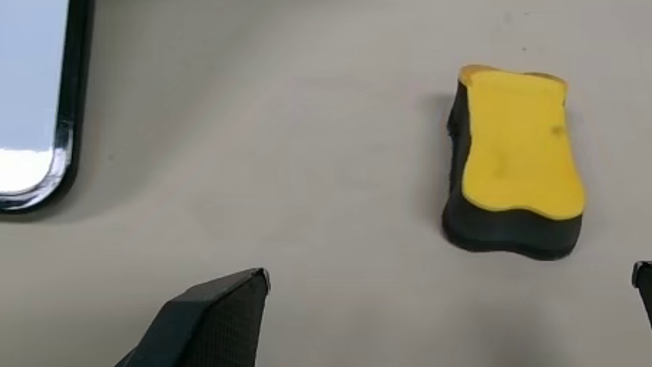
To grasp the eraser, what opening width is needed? 38 mm
